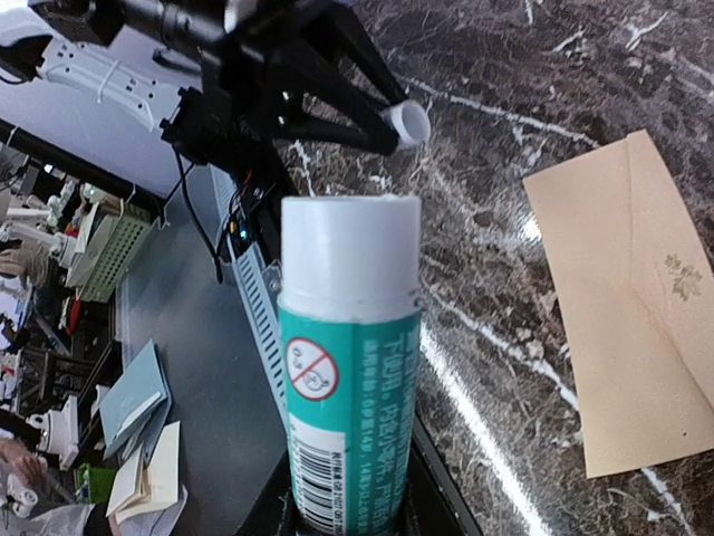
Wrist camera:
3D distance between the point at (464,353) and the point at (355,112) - 17.9 cm
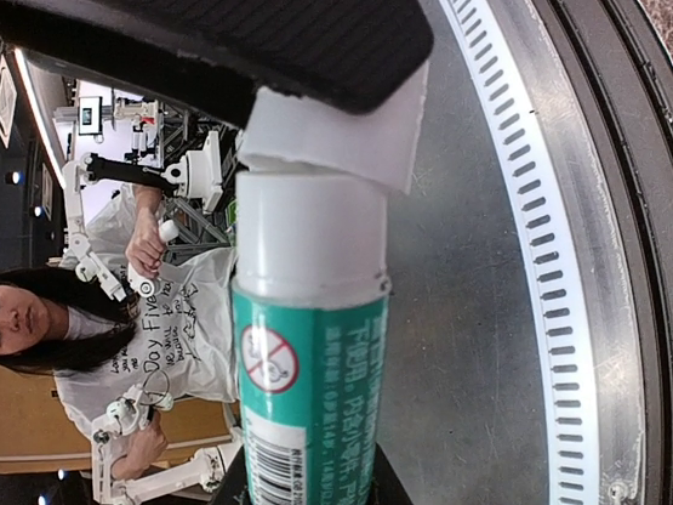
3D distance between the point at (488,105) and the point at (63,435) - 253.4 cm
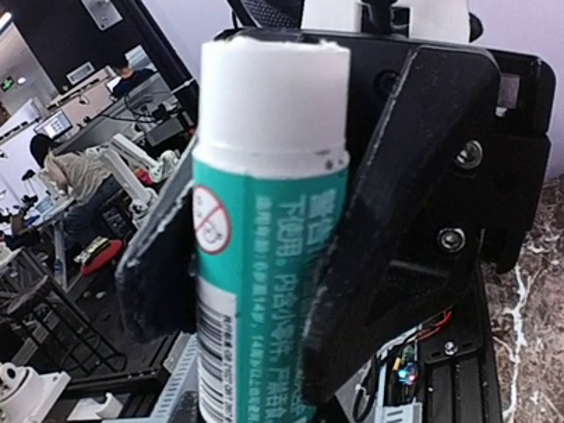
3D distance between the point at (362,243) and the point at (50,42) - 81.2 cm
